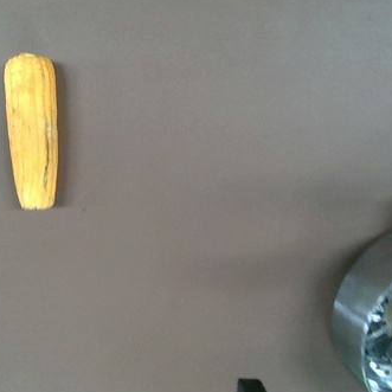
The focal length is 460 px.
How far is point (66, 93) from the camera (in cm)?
48.5
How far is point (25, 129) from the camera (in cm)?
45.1
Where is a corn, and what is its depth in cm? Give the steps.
Pixel: (30, 131)
Edge pixels: (30, 53), (34, 208)
Apparent size = √((34 - 30)² + (208 - 53)²) = 155 px
Physical size ≈ 15.3 cm
Distance = focal length × physical size / apparent size = 460 × 15.3 / 155 = 45.4 cm
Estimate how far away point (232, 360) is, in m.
0.569
